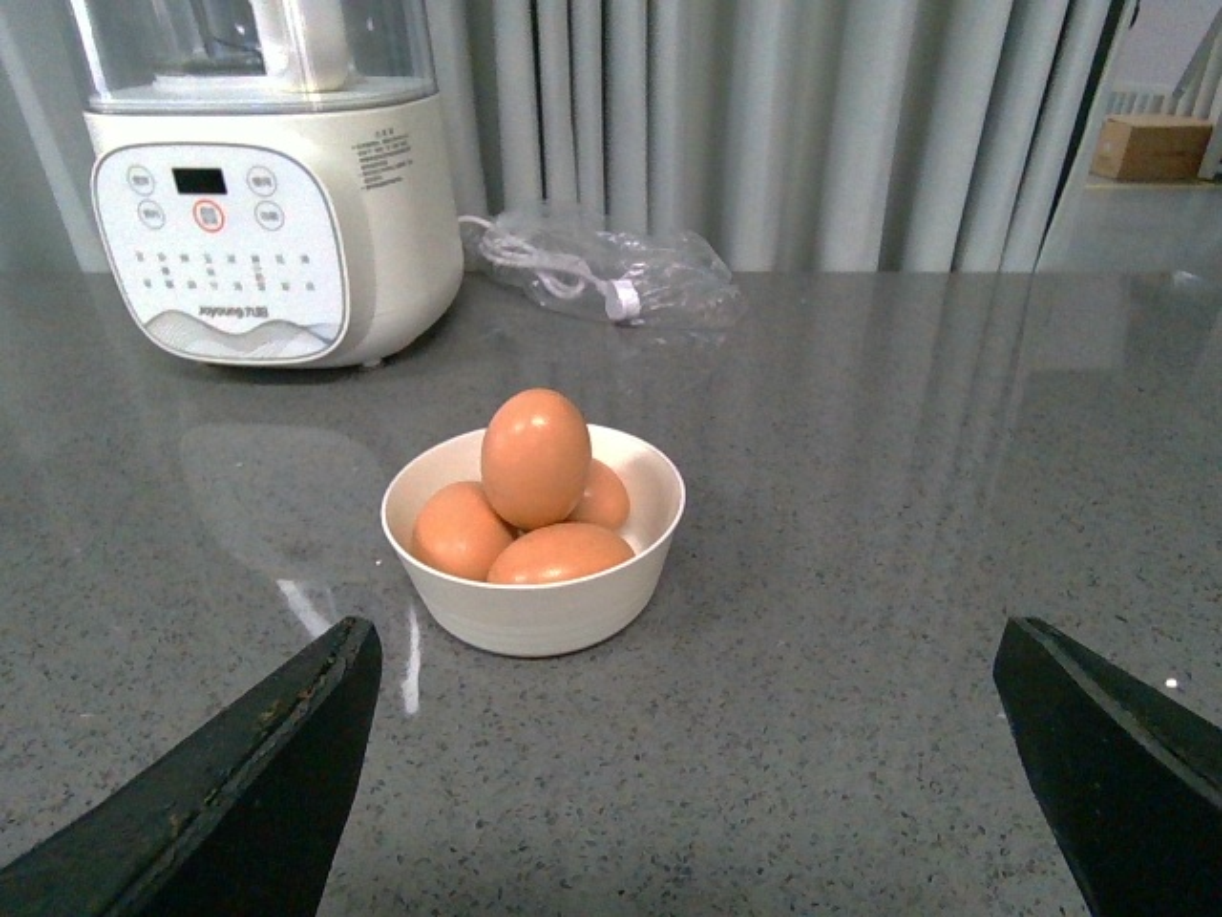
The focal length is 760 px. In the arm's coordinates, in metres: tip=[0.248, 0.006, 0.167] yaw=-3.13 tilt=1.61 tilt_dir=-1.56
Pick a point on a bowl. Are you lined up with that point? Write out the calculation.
Bowl: at (533, 606)
Going straight down, the gripper lands: below the image
Gap right in the image ≈ -0.038 m
Gap up in the image ≈ 0.128 m
Image right, in the arm's axes = (cos(yaw), sin(yaw)) = (cos(-3.13), sin(-3.13)) = (-1.000, -0.012)
Image up, in the arm's axes = (-sin(yaw), cos(yaw)) = (0.012, -1.000)
Move = gap right · image right + gap up · image up = -0.038 · (-1.000, -0.012) + 0.128 · (0.012, -1.000) = (0.040, -0.128) m
Goal = tip + move = (0.248, 0.006) + (0.040, -0.128) = (0.288, -0.122) m
Distance to move = √(0.040² + (-0.128)²) = 0.134 m
Lined up (within 0.02 m)? 0.134 ≥ 0.02, so no
